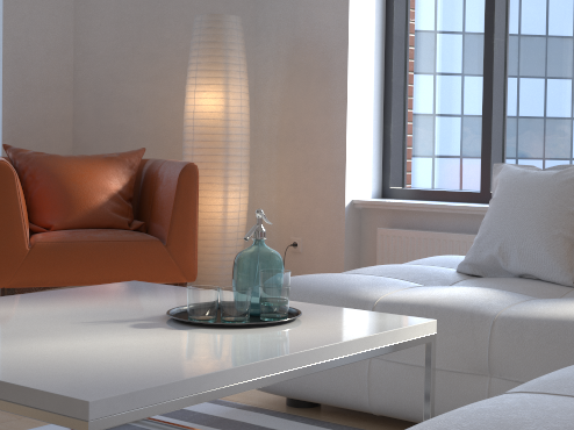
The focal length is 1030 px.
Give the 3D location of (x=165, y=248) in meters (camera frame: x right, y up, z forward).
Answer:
(-0.53, -0.15, 4.62)

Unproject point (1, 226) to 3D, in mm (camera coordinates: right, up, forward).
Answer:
(-1183, -44, 4390)

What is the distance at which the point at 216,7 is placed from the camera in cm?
577

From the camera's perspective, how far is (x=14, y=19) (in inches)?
213

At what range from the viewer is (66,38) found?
5.67m

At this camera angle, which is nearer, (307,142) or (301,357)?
(301,357)

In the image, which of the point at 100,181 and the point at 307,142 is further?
the point at 307,142

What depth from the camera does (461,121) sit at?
551cm

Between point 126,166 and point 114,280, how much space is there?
689 millimetres

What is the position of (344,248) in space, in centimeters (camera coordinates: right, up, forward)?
(31, -18, 547)

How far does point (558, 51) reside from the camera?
514 cm

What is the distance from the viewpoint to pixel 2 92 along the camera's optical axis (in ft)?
17.7

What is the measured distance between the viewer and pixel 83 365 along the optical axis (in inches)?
78.1

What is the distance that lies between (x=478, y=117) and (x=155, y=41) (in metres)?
1.83

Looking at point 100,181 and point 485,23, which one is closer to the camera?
point 100,181

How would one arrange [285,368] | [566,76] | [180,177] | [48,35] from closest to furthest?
[285,368]
[180,177]
[566,76]
[48,35]

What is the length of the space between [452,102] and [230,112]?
1213 mm

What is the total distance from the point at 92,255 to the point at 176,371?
104 inches

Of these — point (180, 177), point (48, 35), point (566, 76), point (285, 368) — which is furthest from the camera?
point (48, 35)

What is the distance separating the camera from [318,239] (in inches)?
219

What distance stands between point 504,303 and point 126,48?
3358mm

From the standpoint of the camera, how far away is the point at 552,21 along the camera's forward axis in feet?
16.9

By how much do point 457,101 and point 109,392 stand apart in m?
4.05
